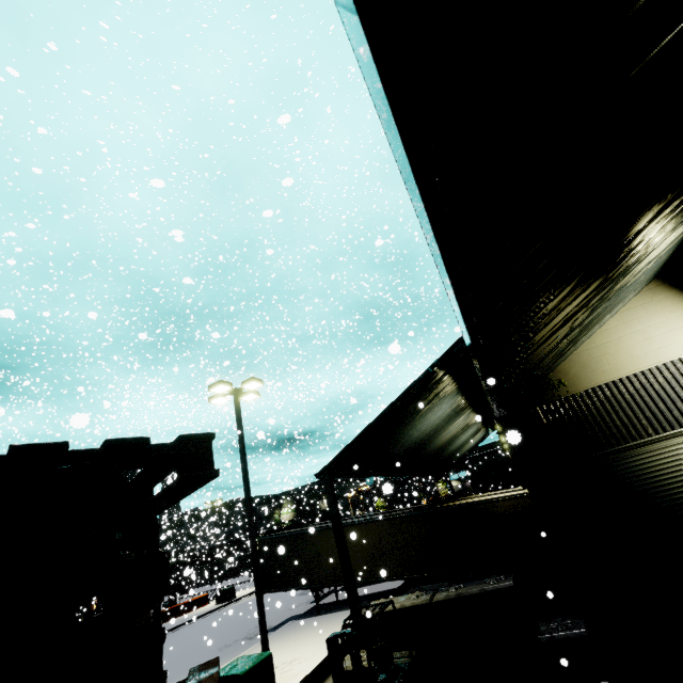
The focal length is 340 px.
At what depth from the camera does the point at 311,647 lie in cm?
1318

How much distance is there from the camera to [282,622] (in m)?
19.8

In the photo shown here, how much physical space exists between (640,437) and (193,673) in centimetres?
1025

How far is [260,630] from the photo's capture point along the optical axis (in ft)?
35.4

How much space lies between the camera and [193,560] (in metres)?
73.1

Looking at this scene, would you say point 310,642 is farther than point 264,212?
Yes

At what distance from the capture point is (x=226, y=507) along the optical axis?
79.9 meters

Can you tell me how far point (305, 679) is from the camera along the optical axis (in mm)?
10609

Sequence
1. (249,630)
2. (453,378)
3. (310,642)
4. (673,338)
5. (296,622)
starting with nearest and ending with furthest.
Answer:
(673,338), (453,378), (310,642), (296,622), (249,630)

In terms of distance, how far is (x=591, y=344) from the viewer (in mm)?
9328

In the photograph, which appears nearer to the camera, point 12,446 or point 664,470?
point 12,446

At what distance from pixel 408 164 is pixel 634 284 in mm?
8827

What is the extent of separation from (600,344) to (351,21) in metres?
10.7

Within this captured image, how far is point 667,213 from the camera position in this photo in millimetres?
5250

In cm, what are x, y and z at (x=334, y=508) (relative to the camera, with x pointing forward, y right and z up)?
(1091, -22, -534)

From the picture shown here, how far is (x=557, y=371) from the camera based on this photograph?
9461mm

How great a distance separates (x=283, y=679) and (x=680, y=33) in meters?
16.0

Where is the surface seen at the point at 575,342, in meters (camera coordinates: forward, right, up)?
(8.40, 5.76, -0.01)

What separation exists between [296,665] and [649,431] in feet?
43.3

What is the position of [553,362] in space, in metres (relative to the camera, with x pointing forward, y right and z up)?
(8.45, 5.24, -0.51)

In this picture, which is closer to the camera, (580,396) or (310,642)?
(580,396)

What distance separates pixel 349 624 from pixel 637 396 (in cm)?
862

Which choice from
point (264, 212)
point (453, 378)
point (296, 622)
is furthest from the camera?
point (296, 622)
